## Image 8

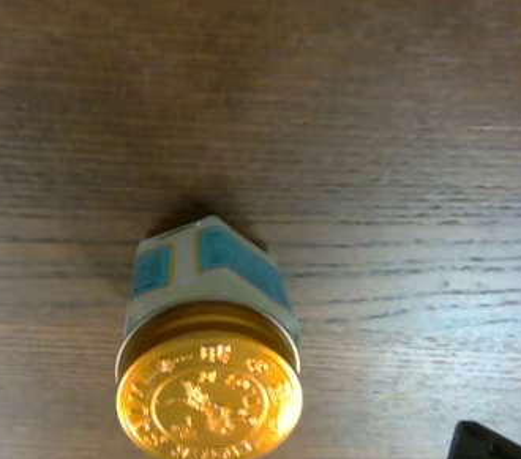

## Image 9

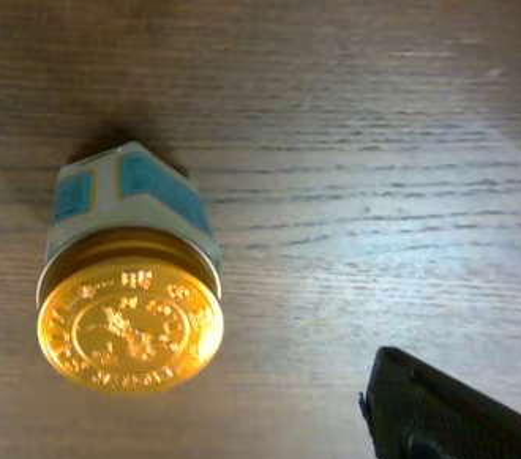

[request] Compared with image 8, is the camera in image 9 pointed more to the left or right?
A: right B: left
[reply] A: right
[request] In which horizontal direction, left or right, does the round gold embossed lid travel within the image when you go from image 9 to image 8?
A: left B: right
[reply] B: right
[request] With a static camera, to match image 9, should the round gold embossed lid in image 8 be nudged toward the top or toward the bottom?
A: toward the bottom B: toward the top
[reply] B: toward the top
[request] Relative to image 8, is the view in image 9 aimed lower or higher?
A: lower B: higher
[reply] A: lower
